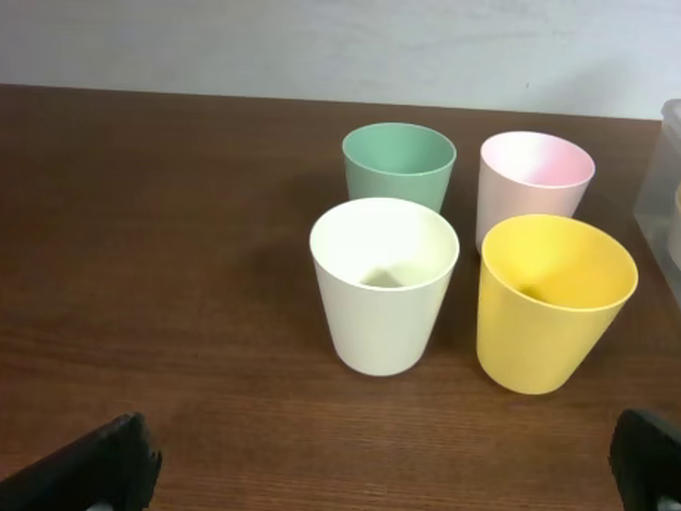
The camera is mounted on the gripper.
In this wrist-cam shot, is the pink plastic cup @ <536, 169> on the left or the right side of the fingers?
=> Right
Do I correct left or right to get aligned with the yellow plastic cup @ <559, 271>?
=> Right
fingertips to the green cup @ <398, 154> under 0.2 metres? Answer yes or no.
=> No
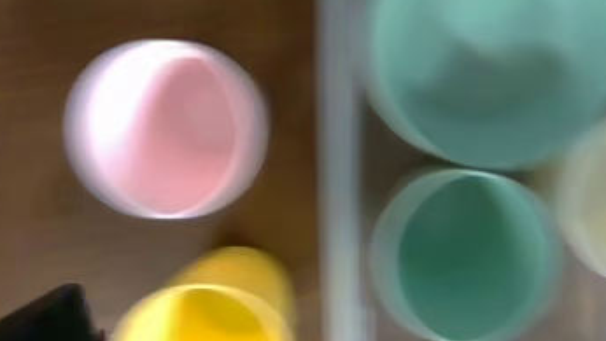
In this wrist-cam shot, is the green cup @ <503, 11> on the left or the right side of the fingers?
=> Right
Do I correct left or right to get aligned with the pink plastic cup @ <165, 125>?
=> Left
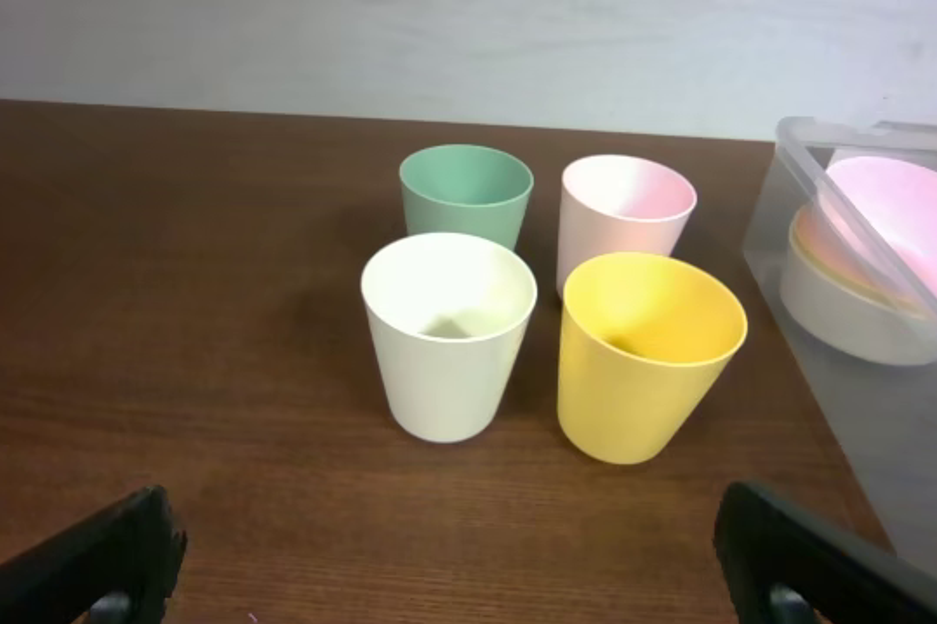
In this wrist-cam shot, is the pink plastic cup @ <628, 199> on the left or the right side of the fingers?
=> Right
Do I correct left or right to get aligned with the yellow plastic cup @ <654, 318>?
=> Right
